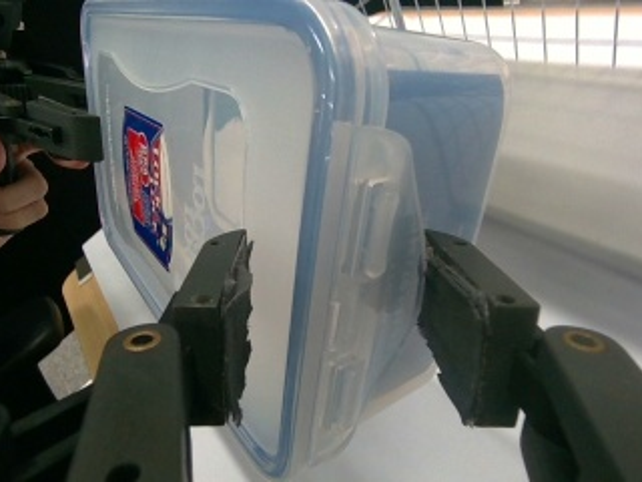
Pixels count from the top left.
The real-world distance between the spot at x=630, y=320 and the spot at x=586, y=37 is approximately 263 mm.
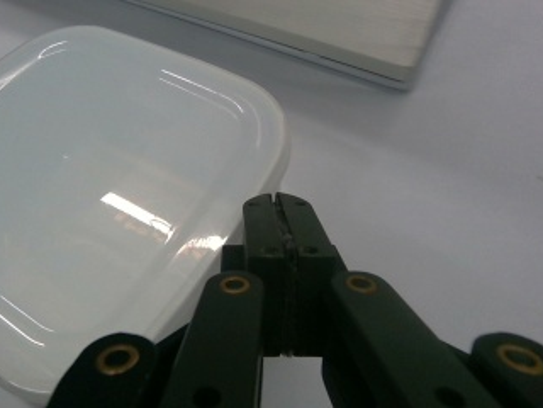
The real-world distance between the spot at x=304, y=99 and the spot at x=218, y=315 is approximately 171 mm.
